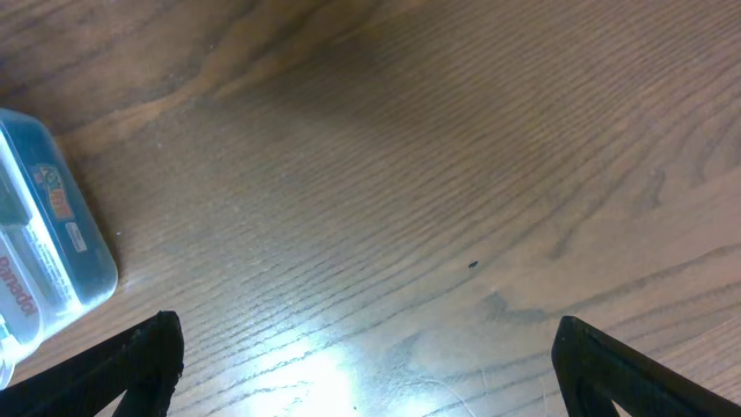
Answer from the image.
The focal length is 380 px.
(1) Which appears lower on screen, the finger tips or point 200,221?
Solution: The finger tips.
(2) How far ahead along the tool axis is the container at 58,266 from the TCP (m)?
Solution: 0.081 meters.
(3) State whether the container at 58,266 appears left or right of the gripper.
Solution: Left.
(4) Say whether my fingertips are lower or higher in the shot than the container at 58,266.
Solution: Lower.
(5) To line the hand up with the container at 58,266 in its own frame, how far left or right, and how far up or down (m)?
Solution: Left 0.152 meters and down 0.032 meters.
